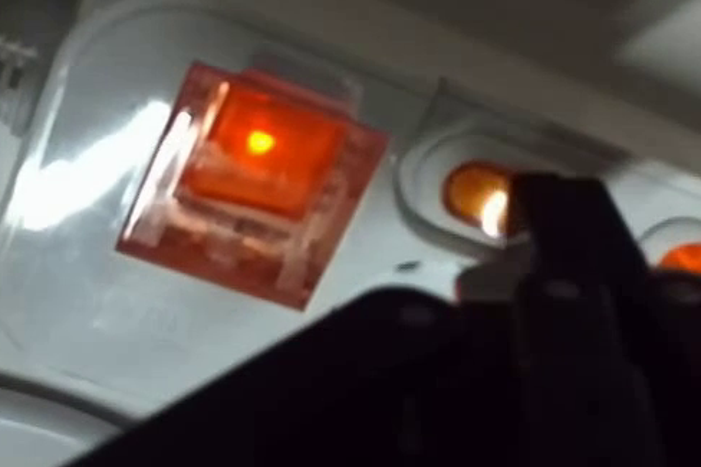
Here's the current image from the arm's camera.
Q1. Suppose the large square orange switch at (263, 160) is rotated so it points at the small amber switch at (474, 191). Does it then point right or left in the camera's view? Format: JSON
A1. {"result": "right"}

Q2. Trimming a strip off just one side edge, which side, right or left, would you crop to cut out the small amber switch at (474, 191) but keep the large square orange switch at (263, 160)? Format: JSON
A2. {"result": "right"}

